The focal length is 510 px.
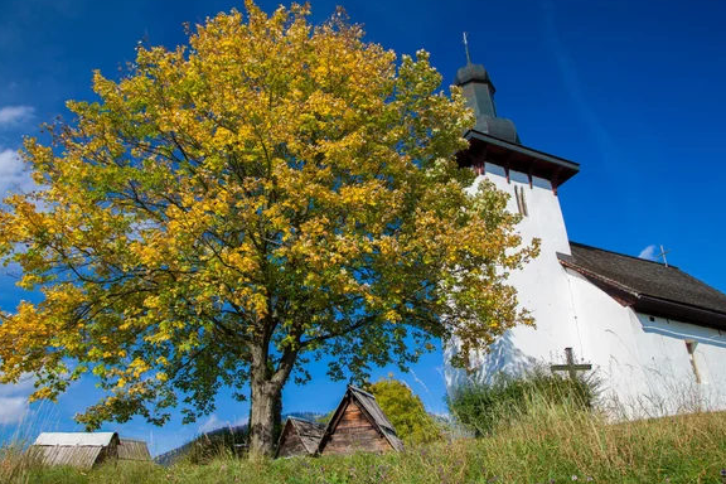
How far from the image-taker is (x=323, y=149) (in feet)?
37.3

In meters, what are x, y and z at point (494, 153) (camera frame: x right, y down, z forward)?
(6.42, -4.33, 24.98)

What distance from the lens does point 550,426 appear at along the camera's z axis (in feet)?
22.2

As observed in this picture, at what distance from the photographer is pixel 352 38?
48.6 feet

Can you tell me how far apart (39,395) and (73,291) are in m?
2.13

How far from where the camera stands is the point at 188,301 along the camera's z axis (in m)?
11.6

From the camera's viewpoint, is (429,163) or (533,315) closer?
(429,163)

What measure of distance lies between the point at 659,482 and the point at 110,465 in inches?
366

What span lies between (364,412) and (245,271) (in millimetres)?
5116

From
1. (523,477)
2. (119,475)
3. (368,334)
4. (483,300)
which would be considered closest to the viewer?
(523,477)

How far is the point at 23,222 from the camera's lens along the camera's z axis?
10023 millimetres

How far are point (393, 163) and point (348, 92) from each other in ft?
7.17

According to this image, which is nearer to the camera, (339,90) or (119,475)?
(119,475)

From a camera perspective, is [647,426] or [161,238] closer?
[647,426]

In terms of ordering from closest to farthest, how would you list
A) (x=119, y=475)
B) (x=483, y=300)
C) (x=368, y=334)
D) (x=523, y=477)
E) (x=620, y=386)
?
(x=523, y=477), (x=119, y=475), (x=483, y=300), (x=368, y=334), (x=620, y=386)

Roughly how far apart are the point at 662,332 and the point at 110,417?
21389 mm

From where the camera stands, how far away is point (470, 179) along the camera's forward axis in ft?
52.4

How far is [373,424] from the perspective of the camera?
1287 centimetres

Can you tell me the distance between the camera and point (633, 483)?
200 inches

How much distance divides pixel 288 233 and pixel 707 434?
305 inches

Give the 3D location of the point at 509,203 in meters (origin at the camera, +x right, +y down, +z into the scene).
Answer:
(7.10, -1.86, 24.77)

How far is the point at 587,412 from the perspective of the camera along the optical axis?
24.1 feet

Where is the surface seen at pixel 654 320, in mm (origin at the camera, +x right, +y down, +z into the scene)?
(12629, 3408, 22210)
